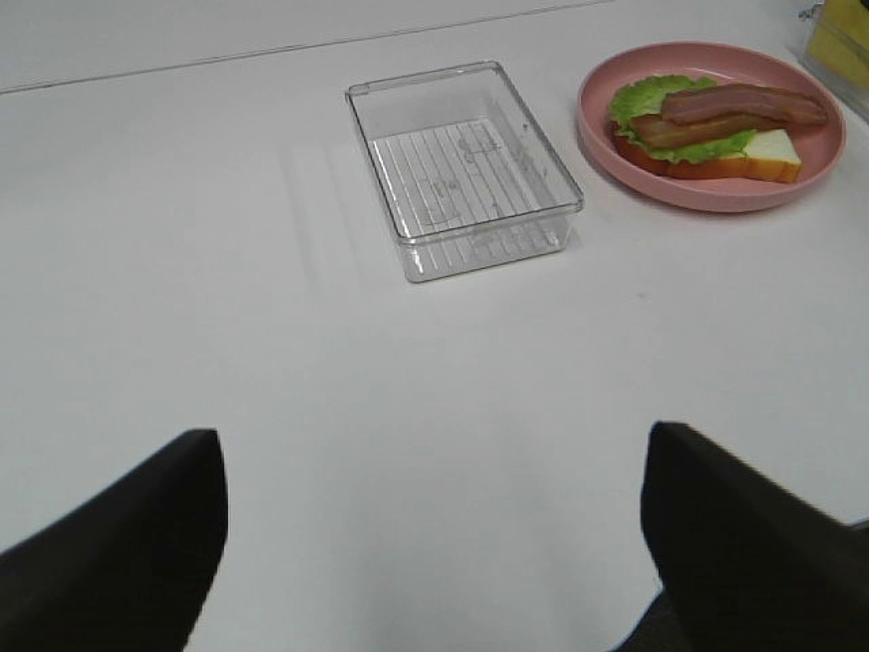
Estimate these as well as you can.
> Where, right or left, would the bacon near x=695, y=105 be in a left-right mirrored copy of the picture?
left
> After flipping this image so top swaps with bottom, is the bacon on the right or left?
right
